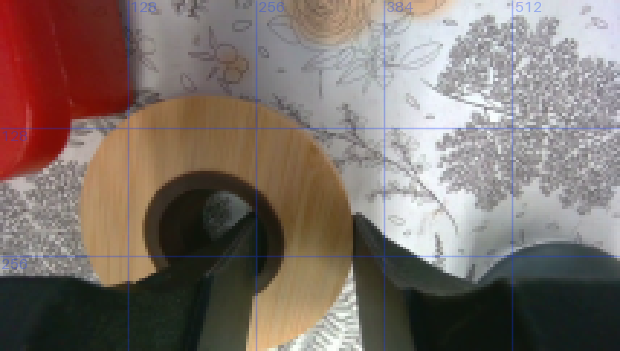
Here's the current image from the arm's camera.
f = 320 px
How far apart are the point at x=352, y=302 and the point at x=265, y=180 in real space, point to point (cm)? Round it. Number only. 9
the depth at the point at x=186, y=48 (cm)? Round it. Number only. 14
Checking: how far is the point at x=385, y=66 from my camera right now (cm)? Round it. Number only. 14
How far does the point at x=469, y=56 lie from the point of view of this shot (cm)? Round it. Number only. 14
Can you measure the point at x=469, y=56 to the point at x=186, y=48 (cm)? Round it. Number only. 13
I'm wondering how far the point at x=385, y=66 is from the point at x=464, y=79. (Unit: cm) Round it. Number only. 4
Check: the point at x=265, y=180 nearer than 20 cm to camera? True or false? True.
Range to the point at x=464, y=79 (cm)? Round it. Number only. 15
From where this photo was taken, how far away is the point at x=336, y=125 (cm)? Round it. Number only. 15
